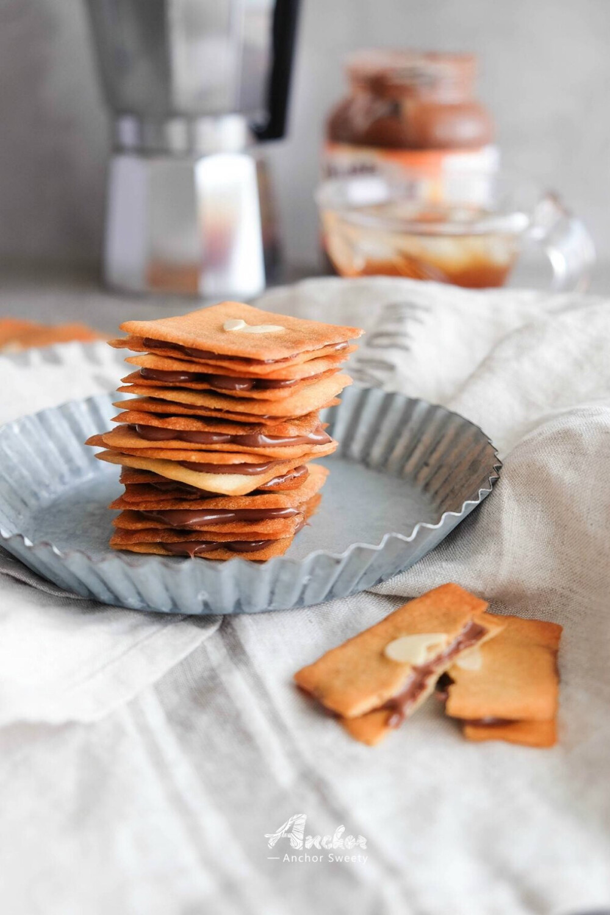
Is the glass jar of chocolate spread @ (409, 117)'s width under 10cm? yes
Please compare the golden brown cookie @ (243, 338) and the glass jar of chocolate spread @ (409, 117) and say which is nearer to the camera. the golden brown cookie
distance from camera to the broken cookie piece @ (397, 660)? 36.9cm
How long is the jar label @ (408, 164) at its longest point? 8.3cm
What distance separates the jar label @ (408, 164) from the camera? 67.7cm
